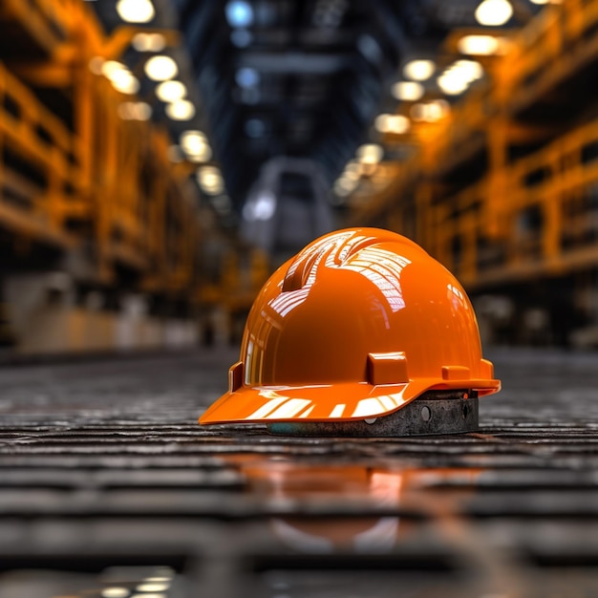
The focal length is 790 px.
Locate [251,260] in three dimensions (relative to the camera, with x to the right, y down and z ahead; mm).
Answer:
(-922, -754, 15461)

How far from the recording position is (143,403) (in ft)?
10.1

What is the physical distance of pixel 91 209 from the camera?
28.1 feet

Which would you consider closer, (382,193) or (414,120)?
(414,120)

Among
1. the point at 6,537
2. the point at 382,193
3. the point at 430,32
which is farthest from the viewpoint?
the point at 382,193

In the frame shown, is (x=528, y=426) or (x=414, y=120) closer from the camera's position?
(x=528, y=426)

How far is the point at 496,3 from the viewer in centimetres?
875

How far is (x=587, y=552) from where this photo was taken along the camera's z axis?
0.82 meters

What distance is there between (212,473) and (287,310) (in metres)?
0.62

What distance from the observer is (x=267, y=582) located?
0.74 m

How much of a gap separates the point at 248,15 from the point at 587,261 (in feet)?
41.9

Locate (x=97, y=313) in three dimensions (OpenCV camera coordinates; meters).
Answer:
(-2.80, 0.21, 11.05)

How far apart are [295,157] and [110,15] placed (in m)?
21.0

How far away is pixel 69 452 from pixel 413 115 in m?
14.4

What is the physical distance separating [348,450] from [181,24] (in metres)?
15.8

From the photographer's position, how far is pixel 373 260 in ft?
6.02

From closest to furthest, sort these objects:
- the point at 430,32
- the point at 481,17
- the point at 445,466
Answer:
the point at 445,466 < the point at 481,17 < the point at 430,32

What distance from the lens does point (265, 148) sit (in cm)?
3056

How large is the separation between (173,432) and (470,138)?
11495mm

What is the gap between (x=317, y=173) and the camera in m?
18.0

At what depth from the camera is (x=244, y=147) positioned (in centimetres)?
3005

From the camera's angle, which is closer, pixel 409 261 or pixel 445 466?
pixel 445 466

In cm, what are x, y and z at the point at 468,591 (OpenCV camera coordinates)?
(15, 26, 71)
